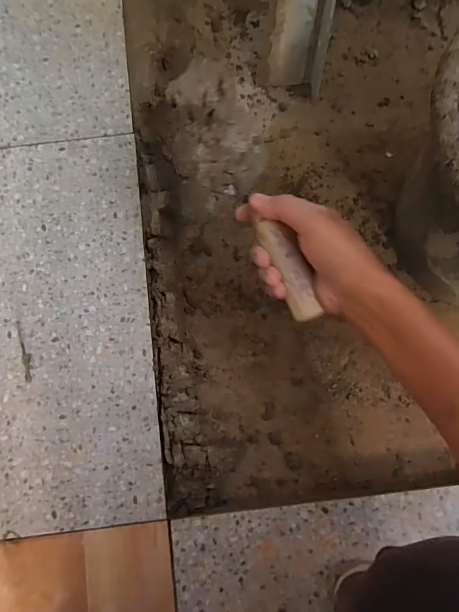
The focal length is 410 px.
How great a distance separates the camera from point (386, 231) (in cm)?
58.0

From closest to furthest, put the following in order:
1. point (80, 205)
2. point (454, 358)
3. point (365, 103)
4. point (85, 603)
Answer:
point (454, 358) → point (85, 603) → point (80, 205) → point (365, 103)

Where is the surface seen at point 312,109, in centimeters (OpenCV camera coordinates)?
(12.4, -29.5, 61.9)

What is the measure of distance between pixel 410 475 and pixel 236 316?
298mm

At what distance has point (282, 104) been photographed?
0.62 metres

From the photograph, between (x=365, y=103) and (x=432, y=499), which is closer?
(x=432, y=499)

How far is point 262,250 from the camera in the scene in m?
0.41

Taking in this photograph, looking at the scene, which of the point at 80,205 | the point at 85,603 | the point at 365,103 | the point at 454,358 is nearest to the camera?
the point at 454,358

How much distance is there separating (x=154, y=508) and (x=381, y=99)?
646 mm

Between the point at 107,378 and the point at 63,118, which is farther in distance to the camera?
the point at 63,118

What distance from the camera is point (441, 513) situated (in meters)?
0.47

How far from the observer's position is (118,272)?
0.53m

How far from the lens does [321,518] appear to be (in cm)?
47.7

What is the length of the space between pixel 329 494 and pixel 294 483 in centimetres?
4.6

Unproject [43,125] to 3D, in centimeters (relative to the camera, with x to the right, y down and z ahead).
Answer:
(-25.9, -25.1, 57.3)

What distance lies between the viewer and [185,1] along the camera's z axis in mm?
651

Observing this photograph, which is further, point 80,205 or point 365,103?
point 365,103

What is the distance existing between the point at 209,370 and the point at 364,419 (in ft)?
0.70

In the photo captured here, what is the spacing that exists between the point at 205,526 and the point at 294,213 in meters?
0.36

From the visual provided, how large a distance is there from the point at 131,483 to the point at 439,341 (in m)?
0.37

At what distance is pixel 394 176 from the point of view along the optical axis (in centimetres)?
59.5

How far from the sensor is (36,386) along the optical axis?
0.51m

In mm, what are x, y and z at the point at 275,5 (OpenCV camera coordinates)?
(59, -385, 527)
